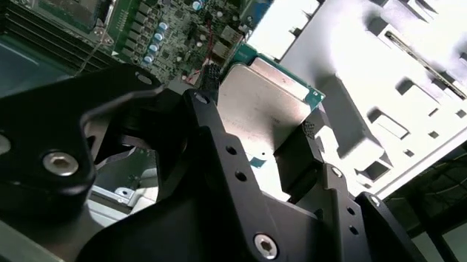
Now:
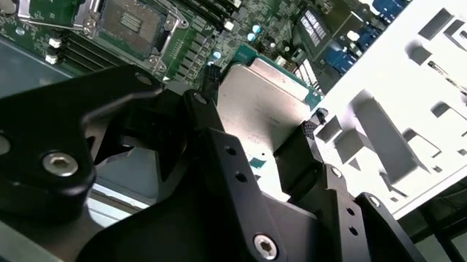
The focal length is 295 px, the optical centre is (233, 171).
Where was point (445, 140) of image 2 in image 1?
[413, 120]
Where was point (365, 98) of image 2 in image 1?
[327, 74]
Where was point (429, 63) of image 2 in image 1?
[386, 34]
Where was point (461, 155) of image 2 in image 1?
[432, 138]
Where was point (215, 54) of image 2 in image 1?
[161, 25]
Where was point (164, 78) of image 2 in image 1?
[113, 53]
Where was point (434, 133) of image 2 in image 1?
[400, 112]
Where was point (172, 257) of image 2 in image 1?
on the gripper
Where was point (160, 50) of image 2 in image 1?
[104, 21]
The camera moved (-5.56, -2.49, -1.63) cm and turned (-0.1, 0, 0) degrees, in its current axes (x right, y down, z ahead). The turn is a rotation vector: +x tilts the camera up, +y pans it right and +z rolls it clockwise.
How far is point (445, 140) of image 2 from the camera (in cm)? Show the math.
Match in image 1: (413, 120)
Lens distortion: too large to triangulate
Estimated depth ≈ 39.4 cm
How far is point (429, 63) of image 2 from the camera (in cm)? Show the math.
Match in image 1: (386, 34)
Lens distortion: small
Without the rotation = (386, 34) rotated by (0.1, 0, 0) degrees = (386, 33)
Parallax in x = 386 - 429 = -43 px
Pixels from centre = 386 - 233 = 153 px
Depth = (focal length · move right - pixels from centre · move ahead) / parallax = (295 · (-5.56) - 153 · (-1.63)) / (-43) = (-1640.2 - (-249.39)) / (-43) = -1390.81 / (-43) = 32.3 cm
